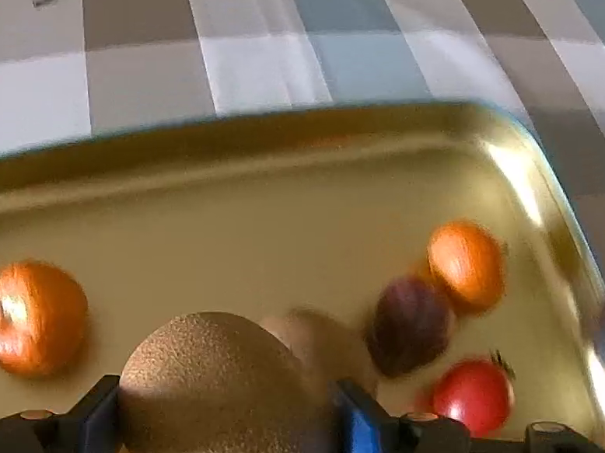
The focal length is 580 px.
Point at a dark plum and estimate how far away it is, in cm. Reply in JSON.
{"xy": [410, 326], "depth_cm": 22.3}
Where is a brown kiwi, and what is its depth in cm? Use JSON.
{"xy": [218, 414], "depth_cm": 12.1}
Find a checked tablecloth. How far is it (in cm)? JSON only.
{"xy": [148, 4], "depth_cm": 32.2}
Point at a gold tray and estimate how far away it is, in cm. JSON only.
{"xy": [227, 134], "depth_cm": 25.9}
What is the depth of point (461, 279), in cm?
23.1
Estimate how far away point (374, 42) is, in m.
0.329
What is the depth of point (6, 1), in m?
0.313
